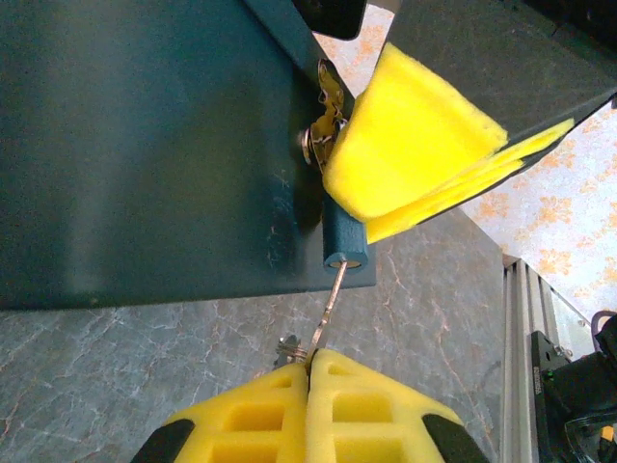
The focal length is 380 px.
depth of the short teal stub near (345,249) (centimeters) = 8.9
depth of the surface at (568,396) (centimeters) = 38.2
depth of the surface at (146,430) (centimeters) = 17.2
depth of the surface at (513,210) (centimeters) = 66.0
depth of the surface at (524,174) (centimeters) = 63.1
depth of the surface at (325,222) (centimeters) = 9.3
